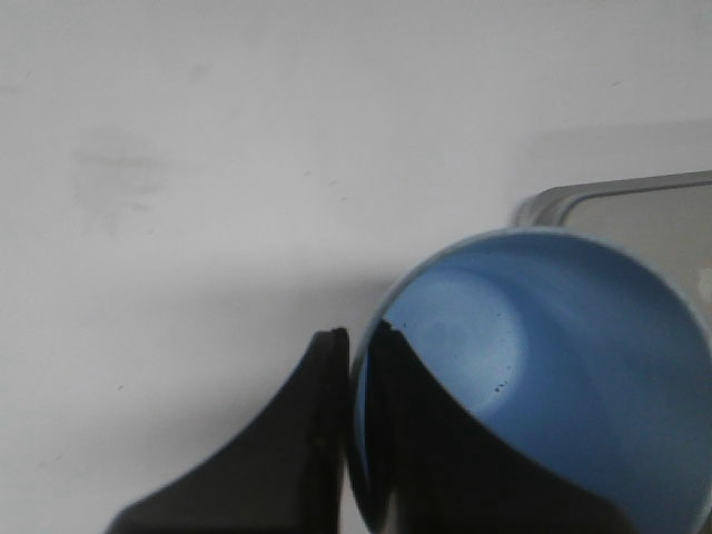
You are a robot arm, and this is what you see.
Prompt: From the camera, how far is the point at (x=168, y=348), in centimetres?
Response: 23.5

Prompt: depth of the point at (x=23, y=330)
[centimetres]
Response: 22.5

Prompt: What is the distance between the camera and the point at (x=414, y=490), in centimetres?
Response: 6.6

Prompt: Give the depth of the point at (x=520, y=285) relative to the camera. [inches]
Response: 6.9

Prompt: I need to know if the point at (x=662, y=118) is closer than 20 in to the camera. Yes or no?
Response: yes

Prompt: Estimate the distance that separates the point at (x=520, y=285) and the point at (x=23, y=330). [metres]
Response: 0.196

